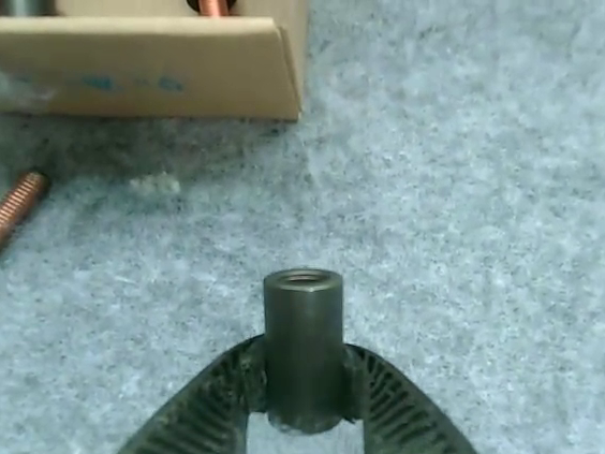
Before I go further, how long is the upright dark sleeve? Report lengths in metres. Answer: about 0.038 m
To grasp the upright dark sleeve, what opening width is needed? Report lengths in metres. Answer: about 0.019 m
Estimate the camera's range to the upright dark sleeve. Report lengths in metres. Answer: about 0.109 m
